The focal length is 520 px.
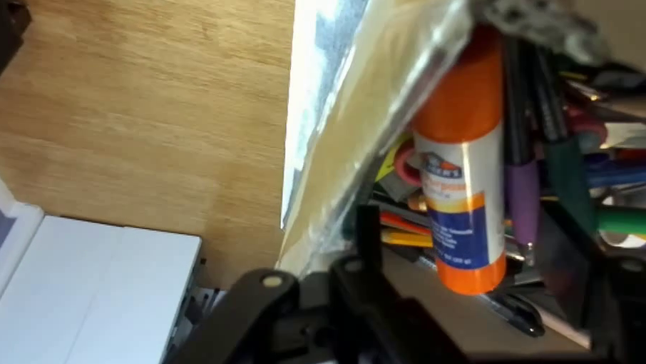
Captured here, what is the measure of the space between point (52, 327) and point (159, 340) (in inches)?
17.47

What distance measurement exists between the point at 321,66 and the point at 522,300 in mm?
750

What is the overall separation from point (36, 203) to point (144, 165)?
76.4 cm

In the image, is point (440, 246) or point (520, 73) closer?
point (520, 73)

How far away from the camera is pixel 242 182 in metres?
2.162

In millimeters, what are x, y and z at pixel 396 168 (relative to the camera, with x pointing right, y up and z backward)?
(29, 5, -199)

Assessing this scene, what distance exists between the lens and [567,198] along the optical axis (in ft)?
0.542

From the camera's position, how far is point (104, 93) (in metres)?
1.818

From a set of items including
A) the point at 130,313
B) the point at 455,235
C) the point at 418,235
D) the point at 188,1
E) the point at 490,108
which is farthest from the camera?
the point at 130,313

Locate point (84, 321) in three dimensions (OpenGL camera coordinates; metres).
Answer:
(-1.028, -0.605, -2.363)

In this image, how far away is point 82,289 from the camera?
96.22 inches

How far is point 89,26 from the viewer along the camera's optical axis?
1583 millimetres

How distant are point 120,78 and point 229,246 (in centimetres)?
115.2

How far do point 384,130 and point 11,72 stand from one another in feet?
6.614

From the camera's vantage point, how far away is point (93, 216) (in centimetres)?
259.7

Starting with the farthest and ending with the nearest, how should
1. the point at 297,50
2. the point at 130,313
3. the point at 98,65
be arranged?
the point at 130,313, the point at 98,65, the point at 297,50

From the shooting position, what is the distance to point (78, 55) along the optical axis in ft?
5.534

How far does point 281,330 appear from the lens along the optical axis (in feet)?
0.367

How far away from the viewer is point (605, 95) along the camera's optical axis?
0.149 metres

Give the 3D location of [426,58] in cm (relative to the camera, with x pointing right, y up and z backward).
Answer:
(1.8, 2.2, -9.1)

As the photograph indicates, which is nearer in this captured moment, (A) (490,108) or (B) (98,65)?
(A) (490,108)

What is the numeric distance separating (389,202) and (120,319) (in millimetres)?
2414
